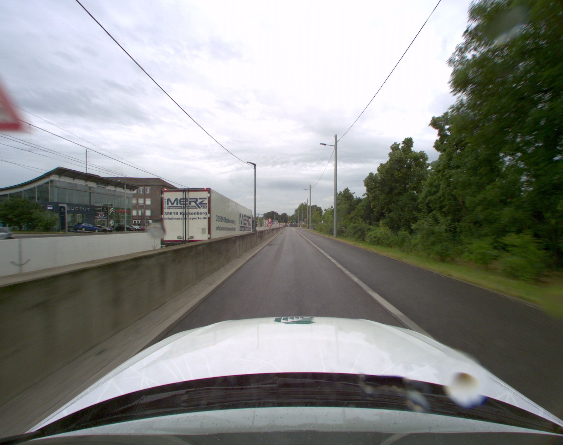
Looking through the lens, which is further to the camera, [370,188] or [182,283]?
[370,188]

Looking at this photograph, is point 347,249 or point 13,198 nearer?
point 347,249

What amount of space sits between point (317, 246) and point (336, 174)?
43.2ft

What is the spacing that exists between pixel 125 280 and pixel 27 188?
200ft

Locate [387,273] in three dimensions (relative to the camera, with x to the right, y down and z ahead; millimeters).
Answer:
(3058, 1448, 6880)

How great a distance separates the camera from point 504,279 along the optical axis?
20.3 feet

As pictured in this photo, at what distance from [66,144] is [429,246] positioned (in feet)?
39.0

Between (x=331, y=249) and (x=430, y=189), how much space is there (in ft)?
30.3

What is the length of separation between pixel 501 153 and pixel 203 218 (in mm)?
16431

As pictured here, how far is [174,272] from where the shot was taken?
4959mm

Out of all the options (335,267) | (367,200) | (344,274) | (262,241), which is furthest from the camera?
(367,200)

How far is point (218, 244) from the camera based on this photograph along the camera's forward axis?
7.89 metres

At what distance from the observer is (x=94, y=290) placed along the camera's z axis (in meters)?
2.89

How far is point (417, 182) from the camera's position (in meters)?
22.0

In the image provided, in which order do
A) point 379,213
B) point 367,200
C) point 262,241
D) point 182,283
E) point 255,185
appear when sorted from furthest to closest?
point 367,200, point 379,213, point 262,241, point 255,185, point 182,283

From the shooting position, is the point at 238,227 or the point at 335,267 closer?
the point at 335,267

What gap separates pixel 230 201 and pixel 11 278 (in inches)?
421

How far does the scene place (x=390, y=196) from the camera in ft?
78.0

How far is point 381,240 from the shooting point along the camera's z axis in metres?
16.5

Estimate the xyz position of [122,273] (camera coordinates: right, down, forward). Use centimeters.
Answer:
(-217, 69, 341)

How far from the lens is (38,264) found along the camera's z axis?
11.7 meters

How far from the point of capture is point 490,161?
1339cm

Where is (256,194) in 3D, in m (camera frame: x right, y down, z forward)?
(-1.77, -1.97, 17.20)
